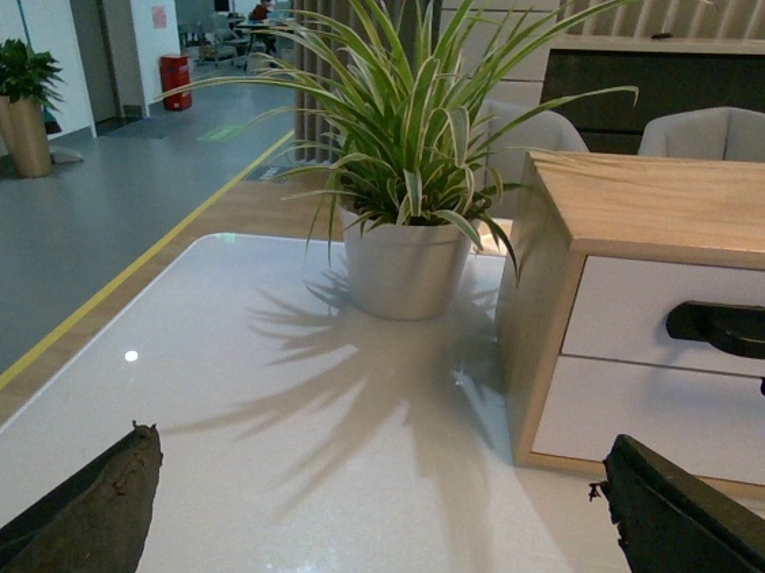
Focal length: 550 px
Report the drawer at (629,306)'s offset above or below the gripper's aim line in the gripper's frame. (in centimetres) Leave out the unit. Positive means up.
-9.7

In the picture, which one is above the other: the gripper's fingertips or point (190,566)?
the gripper's fingertips

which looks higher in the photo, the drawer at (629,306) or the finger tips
the drawer at (629,306)

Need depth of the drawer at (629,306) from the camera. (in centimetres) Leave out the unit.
36.5

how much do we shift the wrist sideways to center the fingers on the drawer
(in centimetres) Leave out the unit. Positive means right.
19.5

